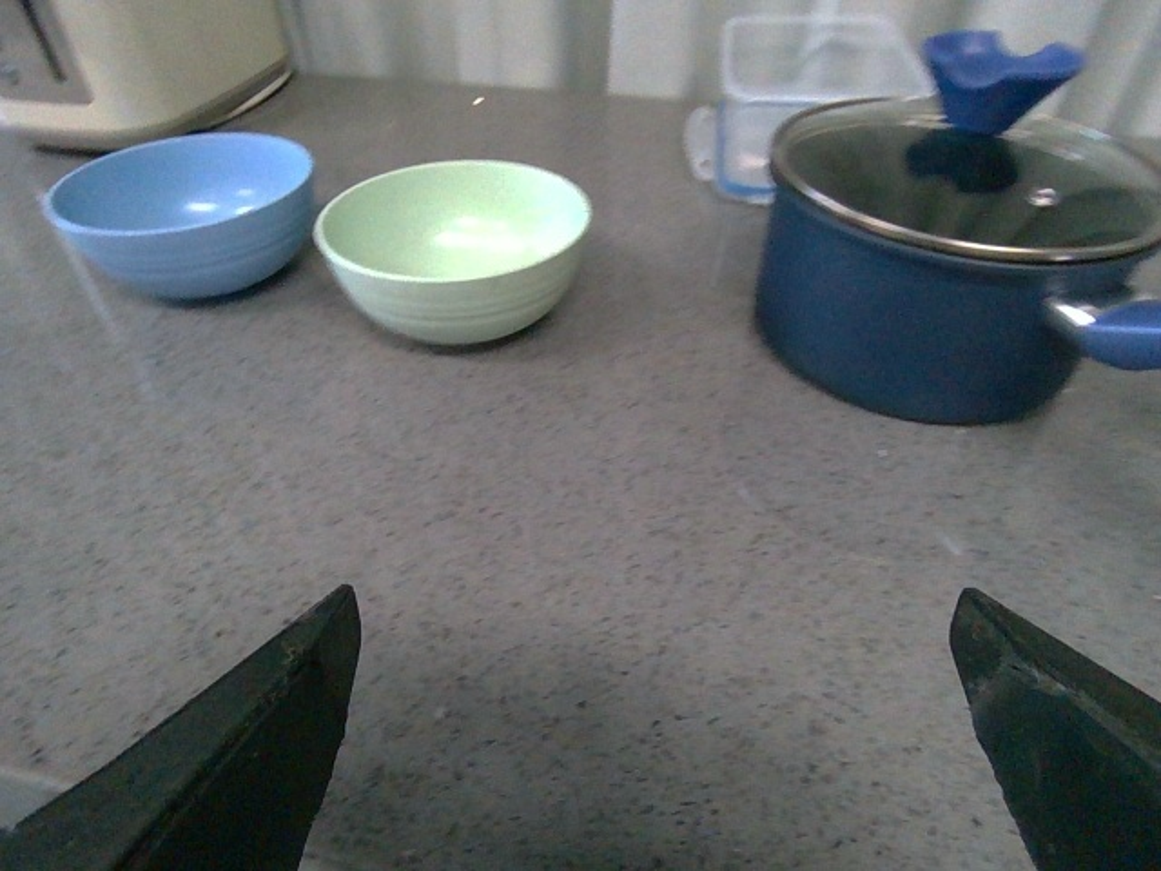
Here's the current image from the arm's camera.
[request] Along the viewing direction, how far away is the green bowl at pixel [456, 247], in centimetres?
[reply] Close to 40.8 centimetres.
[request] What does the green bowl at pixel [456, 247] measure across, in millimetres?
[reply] Looks like 117 millimetres.
